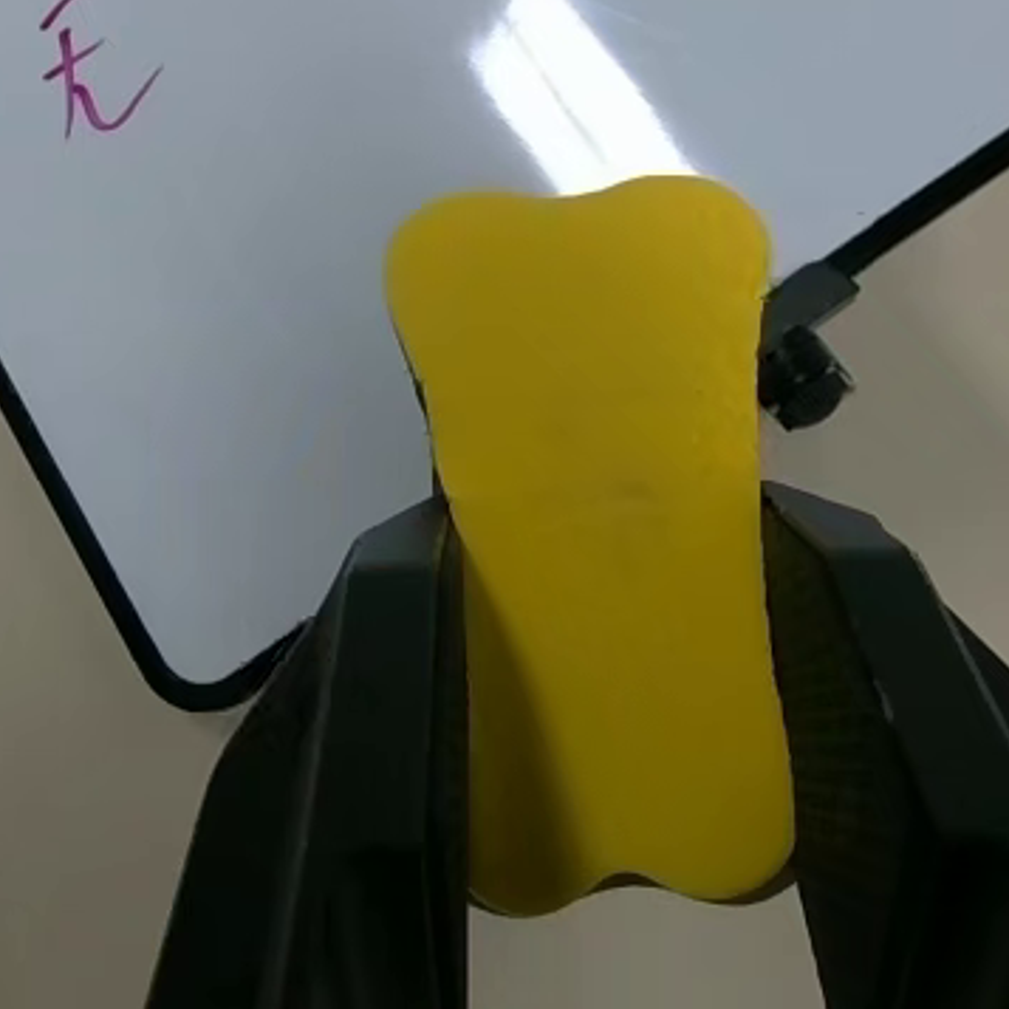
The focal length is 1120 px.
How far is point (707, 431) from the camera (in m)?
0.093
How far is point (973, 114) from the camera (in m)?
0.185
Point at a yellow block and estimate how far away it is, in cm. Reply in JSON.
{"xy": [600, 549], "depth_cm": 9.1}
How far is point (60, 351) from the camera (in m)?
0.216
